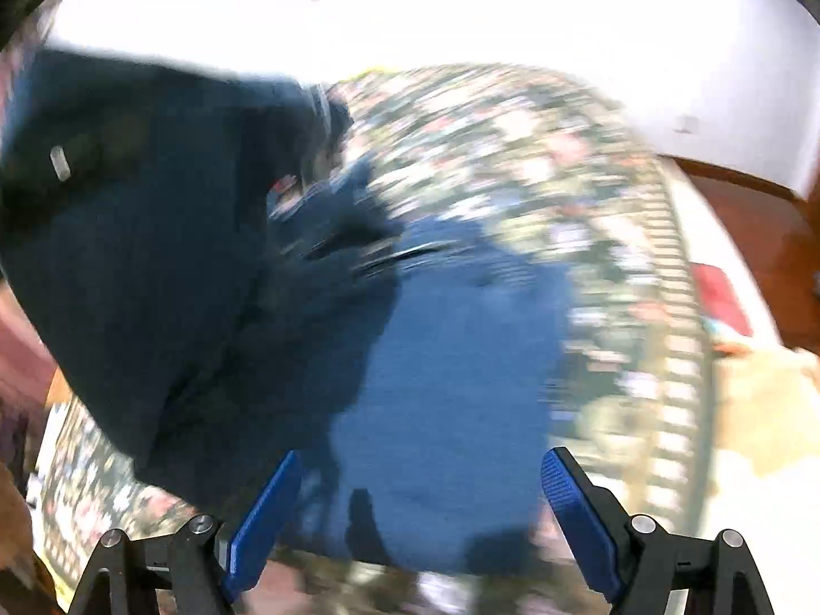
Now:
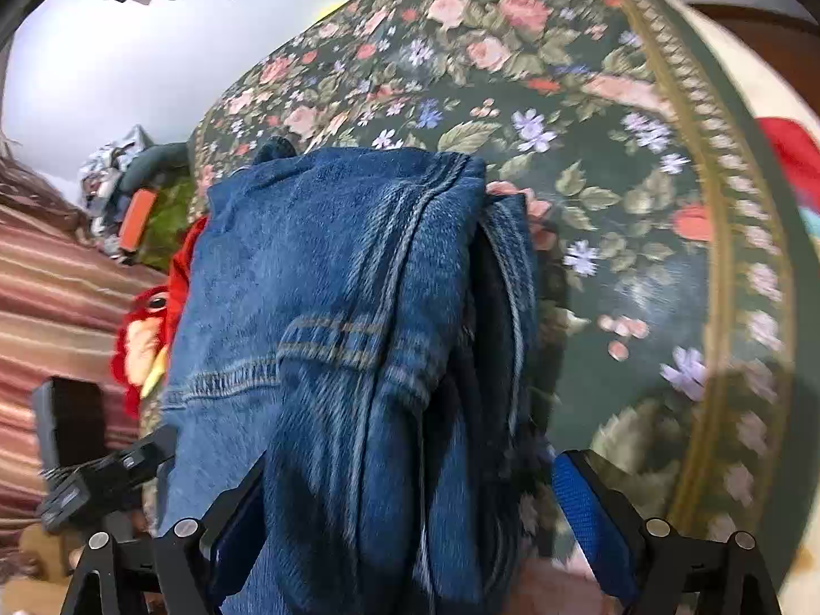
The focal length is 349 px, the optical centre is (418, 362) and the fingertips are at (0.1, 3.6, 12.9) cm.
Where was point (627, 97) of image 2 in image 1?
[621, 233]
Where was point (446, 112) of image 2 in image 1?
[508, 206]
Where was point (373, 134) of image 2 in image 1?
[450, 199]
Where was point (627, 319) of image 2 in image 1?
[600, 351]
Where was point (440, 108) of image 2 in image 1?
[505, 201]
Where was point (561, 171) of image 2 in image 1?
[572, 266]
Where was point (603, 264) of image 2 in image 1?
[590, 321]
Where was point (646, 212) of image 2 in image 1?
[622, 301]
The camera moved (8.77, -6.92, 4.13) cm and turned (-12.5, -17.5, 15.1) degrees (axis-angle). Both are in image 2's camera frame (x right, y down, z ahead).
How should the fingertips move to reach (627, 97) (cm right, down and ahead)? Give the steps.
Same point in image 1: (621, 233)
Lens distortion: too large to triangulate
Depth by eye ≈ 12.8 cm
Right of the camera ≈ 12.0 cm
Down from the camera ≈ -15.2 cm
Offset = (right, down, depth) − fingertips = (12.0, -15.2, 12.8) − (0.1, 3.6, 12.9) = (11.9, -18.8, -0.1) cm
Between the fingers? no
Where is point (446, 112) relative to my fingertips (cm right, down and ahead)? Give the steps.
Same point in image 1: (508, 206)
Lens distortion: large, but it mostly cancels out here
Corrected for the turn = (508, 206) rotated by (12.5, 17.5, -15.1) degrees = (588, 32)
Shift in x = 588 − 446 = 142 px
Pixels from centre = 588 − 418 = 170 px
Depth = (focal length × move right − pixels from centre × move ahead) / shift = (349 × 8.77 − 170 × 4.13) / 142 = (3060.73 − 702.1) / 142 = 2358.63 / 142 = 16.6 cm
Right of the camera ≈ 1.6 cm
Down from the camera ≈ -14.7 cm
Offset = (right, down, depth) − fingertips = (1.6, -14.7, 16.6) − (0.1, 3.6, 12.9) = (1.5, -18.3, 3.7) cm
Between the fingers? no
